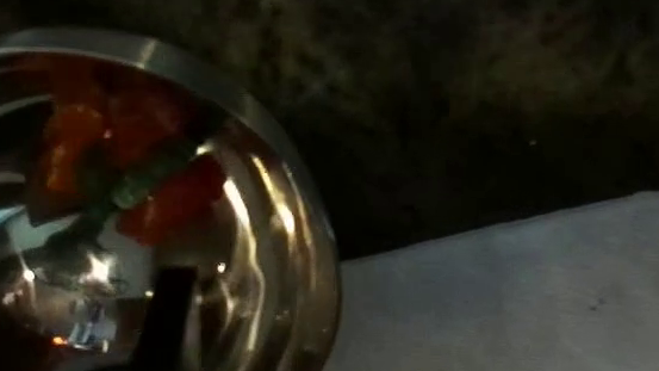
How much is the distance from the spot at pixel (392,271) to the white sheet at (510,314)?
[A] 4 cm
[B] 6 cm
-> A
Quick check: how far is the spot at pixel (415,158) from the spot at pixel (55,18)?
[A] 11 cm
[B] 42 cm
[C] 17 cm
[D] 27 cm
-> A
Could you estimate how far the white sheet at (510,314) is from the camera?
[A] 4 cm
[B] 8 cm
[C] 28 cm
[D] 15 cm
-> C
Less than 31 cm from the camera: is that where the spot at pixel (322,82) is?
[A] No
[B] Yes
-> B
How far are the spot at pixel (322,82) and the spot at pixel (443,246) from each other?
[A] 9 cm
[B] 6 cm
[C] 5 cm
[D] 13 cm
-> B
Measure the spot at pixel (452,6) to the spot at pixel (385,105), straight line.
[A] 6 cm
[B] 3 cm
-> B
